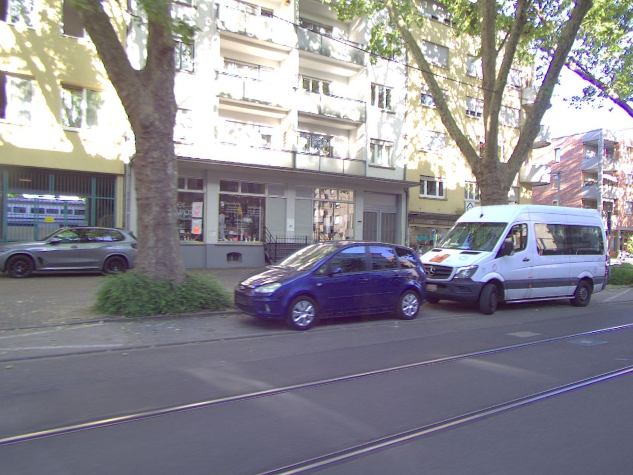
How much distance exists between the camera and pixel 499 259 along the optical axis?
428 inches

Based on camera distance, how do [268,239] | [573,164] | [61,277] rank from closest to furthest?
[61,277] → [268,239] → [573,164]

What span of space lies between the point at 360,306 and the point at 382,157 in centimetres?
1938

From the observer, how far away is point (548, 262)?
38.8ft

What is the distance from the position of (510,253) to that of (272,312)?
6.36m

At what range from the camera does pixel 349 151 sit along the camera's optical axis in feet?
85.0

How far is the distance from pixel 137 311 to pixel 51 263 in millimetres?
8228

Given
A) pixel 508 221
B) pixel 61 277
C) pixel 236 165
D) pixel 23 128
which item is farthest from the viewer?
pixel 236 165

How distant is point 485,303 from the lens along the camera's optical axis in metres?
10.6

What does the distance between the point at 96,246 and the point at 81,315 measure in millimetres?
8081

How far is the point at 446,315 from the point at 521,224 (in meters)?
3.30

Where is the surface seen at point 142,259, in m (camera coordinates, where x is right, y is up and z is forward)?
(-3.59, -0.43, 8.94)

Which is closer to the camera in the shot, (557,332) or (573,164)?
(557,332)

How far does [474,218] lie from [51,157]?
1573cm

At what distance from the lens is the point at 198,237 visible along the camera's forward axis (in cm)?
2397

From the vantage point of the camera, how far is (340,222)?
85.9ft

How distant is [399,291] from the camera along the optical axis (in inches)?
370

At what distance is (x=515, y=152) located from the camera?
51.8 ft

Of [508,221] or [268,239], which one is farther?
[268,239]

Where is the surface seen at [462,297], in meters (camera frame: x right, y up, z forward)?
(3.41, -1.35, 10.67)

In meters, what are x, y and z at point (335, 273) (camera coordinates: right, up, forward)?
(0.35, -0.66, 8.49)

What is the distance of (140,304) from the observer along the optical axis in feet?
28.0

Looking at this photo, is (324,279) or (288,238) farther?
(288,238)
